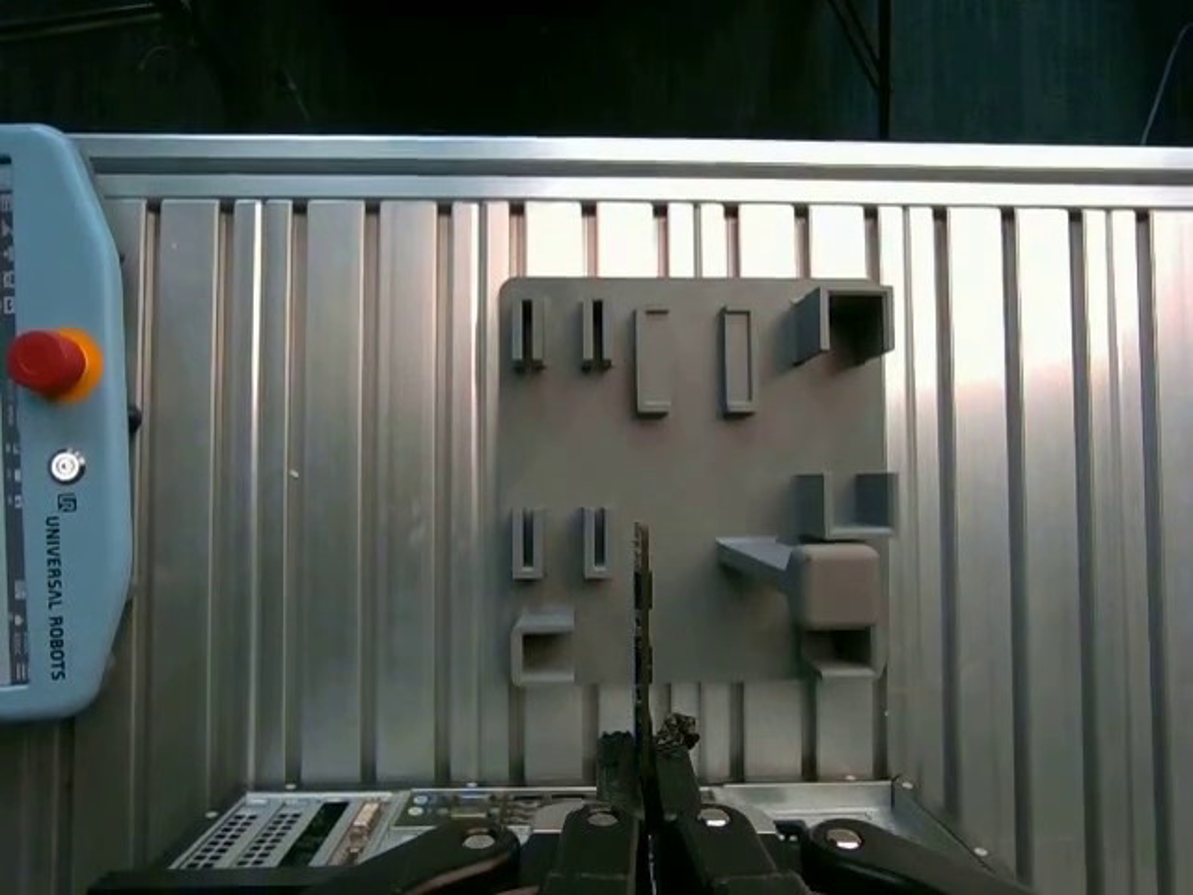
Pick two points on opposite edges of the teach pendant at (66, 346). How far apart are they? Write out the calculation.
Actual size: about 28.4 cm
Edge pixels: (66, 138), (66, 715)
Size in pixels = 715 - 138 = 577 px
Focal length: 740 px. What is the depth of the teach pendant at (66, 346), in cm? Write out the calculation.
Distance from the camera = focal length * actual size / size in pixels = 740 * 28.4 / 577 = 36.4 cm
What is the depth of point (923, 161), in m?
0.413
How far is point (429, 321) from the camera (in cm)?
40.0
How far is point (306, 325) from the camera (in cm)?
39.7
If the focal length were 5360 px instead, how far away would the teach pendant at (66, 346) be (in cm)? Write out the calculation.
Distance from the camera = focal length * actual size / size in pixels = 5360 * 28.4 / 577 = 263.8 cm
